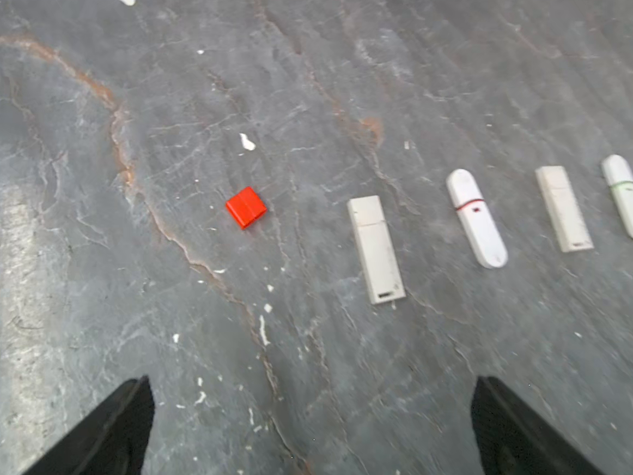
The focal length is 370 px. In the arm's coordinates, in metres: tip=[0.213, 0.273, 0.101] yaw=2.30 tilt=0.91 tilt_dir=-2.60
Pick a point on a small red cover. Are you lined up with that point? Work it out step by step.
Small red cover: pixel (245, 207)
Where the gripper would land if it went straight down: (270, 379)
Error right in the picture ≈ -0.019 m
Error up in the picture ≈ 0.078 m
Picture right, in the arm's axes = (cos(yaw), sin(yaw)) = (cos(2.30), sin(2.30)) = (-0.666, 0.746)
Picture up, in the arm's axes = (-sin(yaw), cos(yaw)) = (-0.746, -0.666)
Move = error right × picture right + error up × picture up = -0.019 × (-0.666, 0.746) + 0.078 × (-0.746, -0.666) = (-0.046, -0.066) m
New position = tip + move = (0.213, 0.273) + (-0.046, -0.066) = (0.167, 0.207) m
Distance to move = √((-0.046)² + (-0.066)²) = 0.080 m
Lined up (within 0.02 m)? 0.080 ≥ 0.02, so no
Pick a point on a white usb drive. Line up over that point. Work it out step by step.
White usb drive: pixel (619, 178)
Where the gripper would land if it went straight down: (270, 379)
Error right in the picture ≈ 0.252 m
Error up in the picture ≈ 0.124 m
Picture right, in the arm's axes = (cos(yaw), sin(yaw)) = (cos(2.30), sin(2.30)) = (-0.666, 0.746)
Picture up, in the arm's axes = (-sin(yaw), cos(yaw)) = (-0.746, -0.666)
Move = error right × picture right + error up × picture up = 0.252 × (-0.666, 0.746) + 0.124 × (-0.746, -0.666) = (-0.260, 0.105) m
New position = tip + move = (0.213, 0.273) + (-0.260, 0.105) = (-0.047, 0.378) m
Distance to move = √((-0.260)² + 0.105²) = 0.280 m
Lined up to begin with (within 0.02 m)? 0.280 ≥ 0.02, so no
